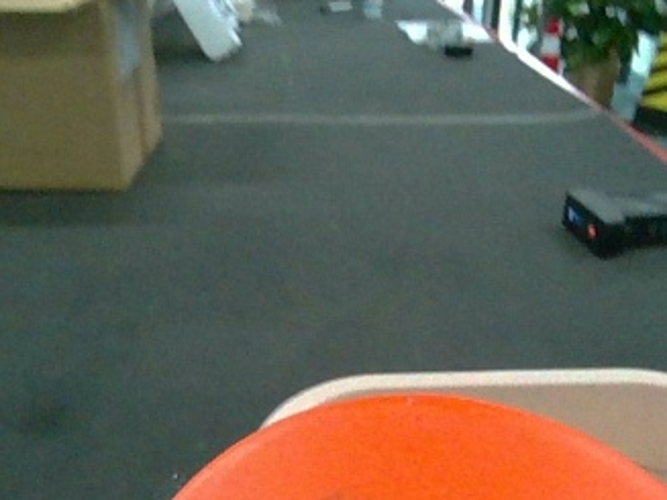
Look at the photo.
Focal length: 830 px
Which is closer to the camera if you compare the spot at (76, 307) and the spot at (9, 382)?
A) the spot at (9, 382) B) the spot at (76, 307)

A

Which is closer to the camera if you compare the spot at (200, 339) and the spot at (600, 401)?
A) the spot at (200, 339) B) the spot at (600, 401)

B

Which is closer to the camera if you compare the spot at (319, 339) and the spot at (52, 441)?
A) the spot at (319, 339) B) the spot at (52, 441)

B

